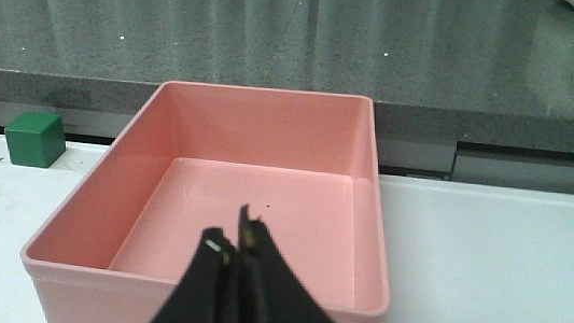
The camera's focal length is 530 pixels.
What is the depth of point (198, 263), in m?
0.095
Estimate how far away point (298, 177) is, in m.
0.616
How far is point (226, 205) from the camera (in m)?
0.565
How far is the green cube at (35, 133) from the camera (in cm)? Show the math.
Real size ≈ 6.7 cm
Opposite edges: (35, 112), (35, 166)
Apparent size = 166 - 112 = 54 px
Distance = focal length · real size / apparent size = 530 · 6.7 / 54 = 65.8 cm
